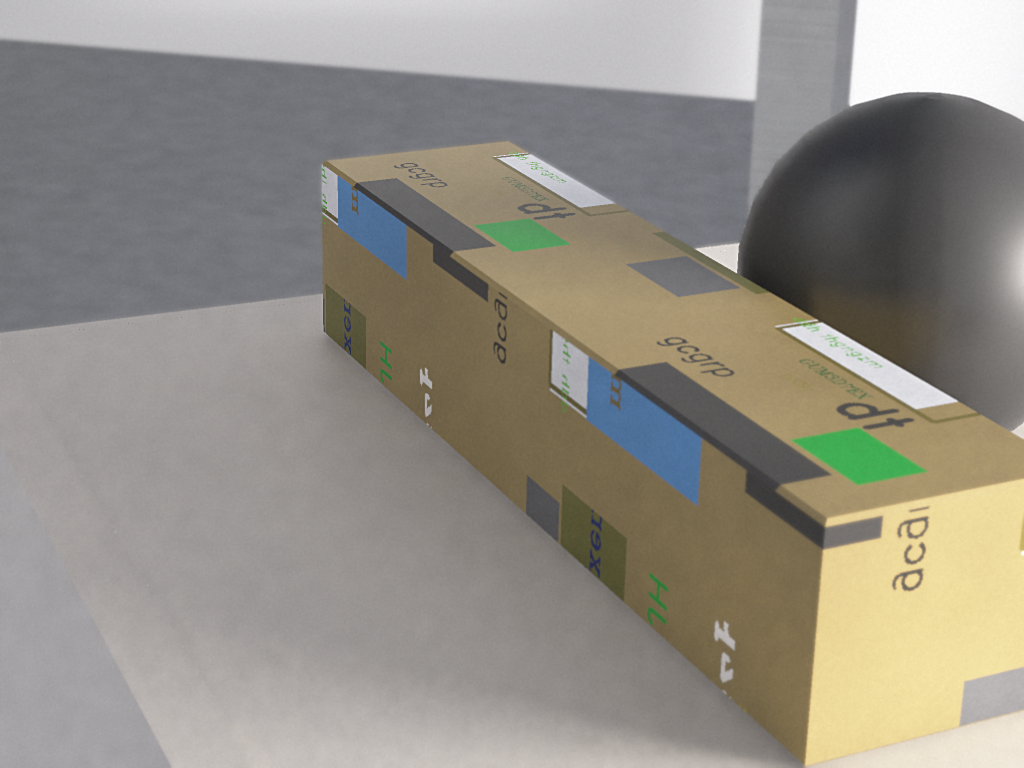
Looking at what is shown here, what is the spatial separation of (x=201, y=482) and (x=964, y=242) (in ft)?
0.460

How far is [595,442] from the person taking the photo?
342mm

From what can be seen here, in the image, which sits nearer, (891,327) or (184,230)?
(891,327)

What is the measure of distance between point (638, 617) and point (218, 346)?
0.142 m

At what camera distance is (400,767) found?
0.971 ft

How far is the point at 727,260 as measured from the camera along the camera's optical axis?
505mm

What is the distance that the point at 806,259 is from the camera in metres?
0.371

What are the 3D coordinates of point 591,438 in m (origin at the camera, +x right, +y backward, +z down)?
(0.013, -0.343, 0.009)

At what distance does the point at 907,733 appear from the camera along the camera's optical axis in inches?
11.96

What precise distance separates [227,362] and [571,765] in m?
0.165

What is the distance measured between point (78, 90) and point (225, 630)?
16.046 ft

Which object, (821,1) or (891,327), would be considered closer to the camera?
(891,327)

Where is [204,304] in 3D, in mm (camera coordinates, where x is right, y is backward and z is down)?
(-533, -3701, -138)

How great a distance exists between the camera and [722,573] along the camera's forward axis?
0.311 metres

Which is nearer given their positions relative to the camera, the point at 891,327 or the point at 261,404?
the point at 891,327

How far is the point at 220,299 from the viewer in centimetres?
372.7

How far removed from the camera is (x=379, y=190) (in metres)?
0.420
